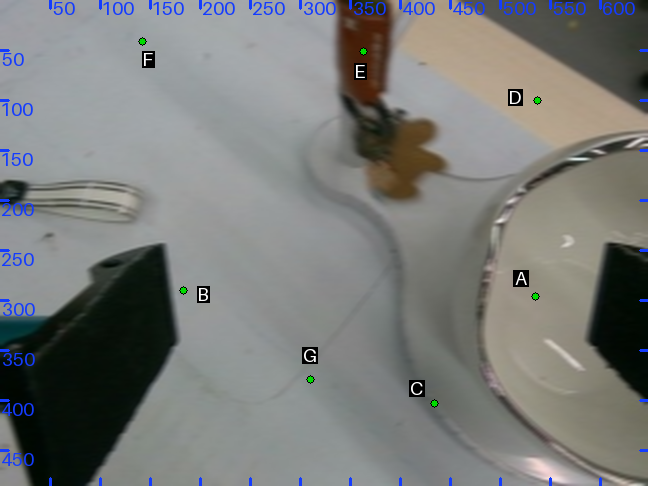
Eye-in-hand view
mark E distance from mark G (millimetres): 159
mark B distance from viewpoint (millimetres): 248
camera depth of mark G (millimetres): 229
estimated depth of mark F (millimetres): 311
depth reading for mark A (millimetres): 223
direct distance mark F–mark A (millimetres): 304
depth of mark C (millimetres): 212
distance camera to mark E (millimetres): 153
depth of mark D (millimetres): 306
